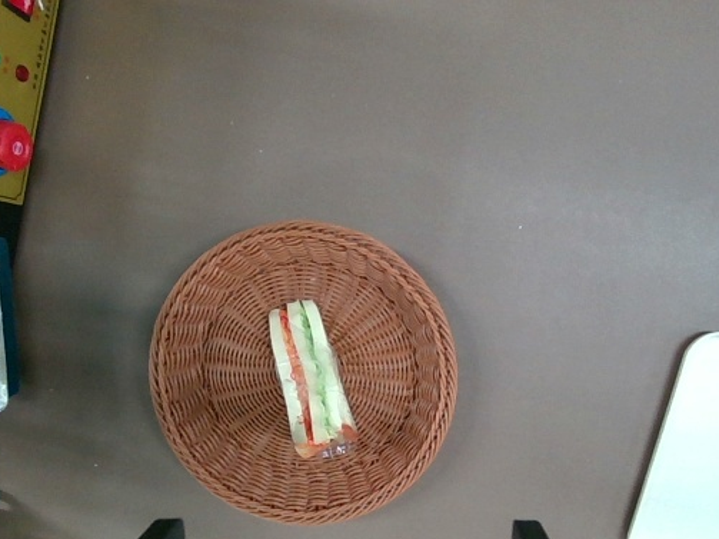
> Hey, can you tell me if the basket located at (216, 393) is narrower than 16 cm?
No
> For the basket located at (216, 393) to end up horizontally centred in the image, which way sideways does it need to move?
Right
